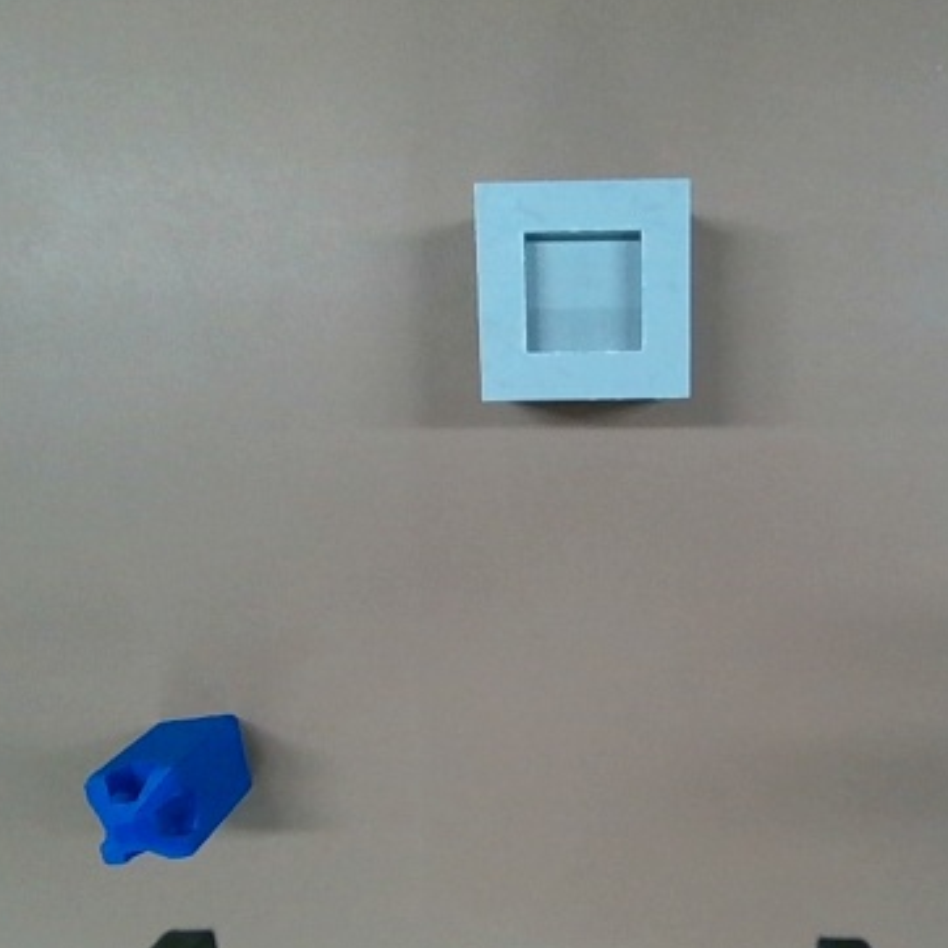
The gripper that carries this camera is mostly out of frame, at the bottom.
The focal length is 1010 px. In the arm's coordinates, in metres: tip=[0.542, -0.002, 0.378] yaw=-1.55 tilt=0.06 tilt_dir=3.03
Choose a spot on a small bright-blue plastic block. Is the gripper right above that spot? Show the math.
Small bright-blue plastic block: pixel (168, 789)
Going straight down, the gripper lands at: (588, 552)
Gap right in the image ≈ -0.200 m
Gap up in the image ≈ -0.097 m
Image right, in the arm's axes = (cos(yaw), sin(yaw)) = (cos(-1.55), sin(-1.55)) = (0.021, -1.000)
Image up, in the arm's axes = (-sin(yaw), cos(yaw)) = (1.000, 0.021)
Move = gap right * image right + gap up * image up = -0.200 * (0.021, -1.000) + (-0.097) * (1.000, 0.021) = (-0.101, 0.198) m
Target = tip + move = (0.542, -0.002) + (-0.101, 0.198) = (0.441, 0.196) m
Distance to move = sqrt((-0.101)^2 + 0.198^2) = 0.222 m
Lined up (within 0.02 m)? 0.222 >= 0.02, so no
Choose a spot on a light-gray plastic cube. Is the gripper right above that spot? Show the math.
Light-gray plastic cube: pixel (580, 294)
Going straight down, the gripper lands at: (588, 552)
Gap right in the image ≈ 0.001 m
Gap up in the image ≈ 0.124 m
Image right, in the arm's axes = (cos(yaw), sin(yaw)) = (cos(-1.55), sin(-1.55)) = (0.021, -1.000)
Image up, in the arm's axes = (-sin(yaw), cos(yaw)) = (1.000, 0.021)
Move = gap right * image right + gap up * image up = 0.001 * (0.021, -1.000) + 0.124 * (1.000, 0.021) = (0.124, 0.002) m
Target = tip + move = (0.542, -0.002) + (0.124, 0.002) = (0.666, 0.000) m
Distance to move = sqrt(0.124^2 + 0.002^2) = 0.124 m
Lined up (within 0.02 m)? 0.124 >= 0.02, so no
